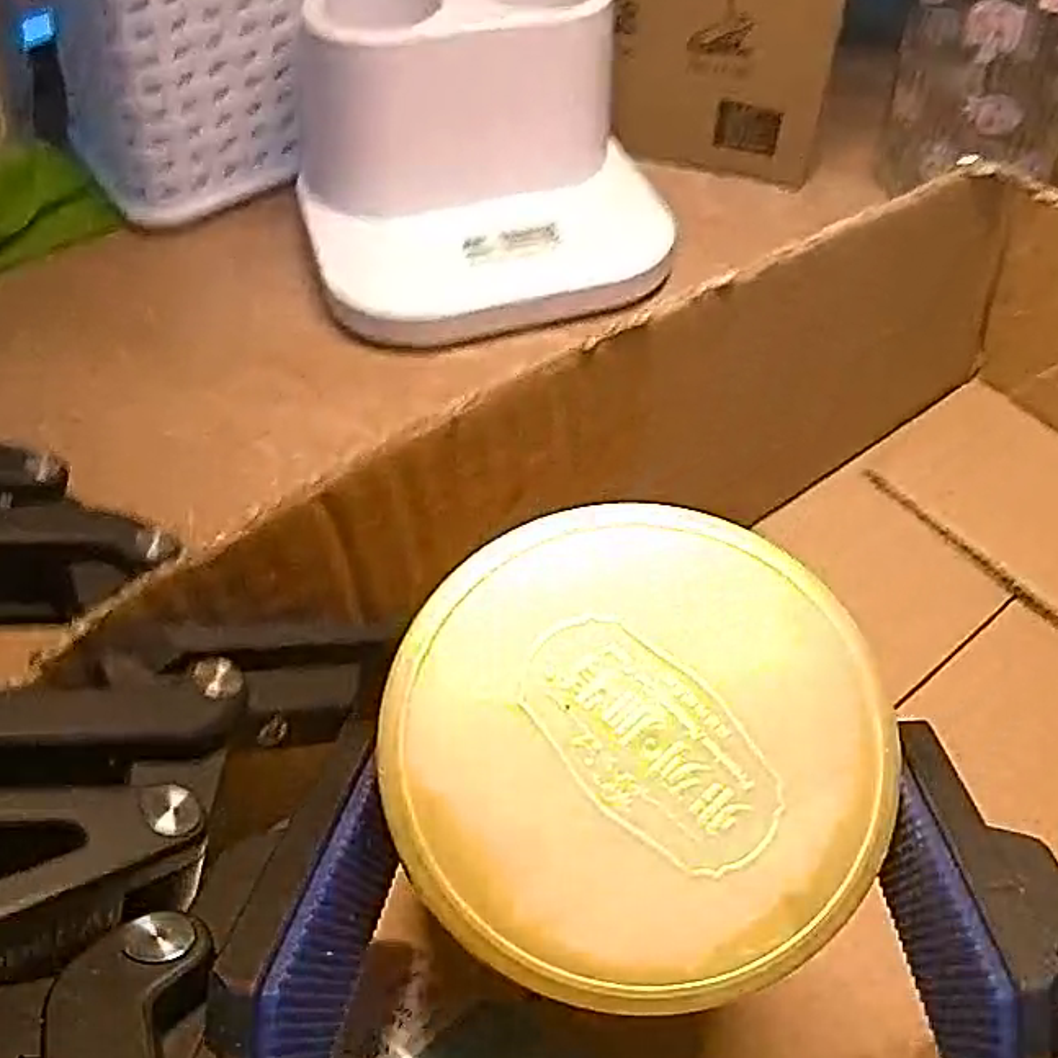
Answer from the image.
1. Can you estimate how wide the gold-lidded tin actually is? A rough figure will do.
53 mm
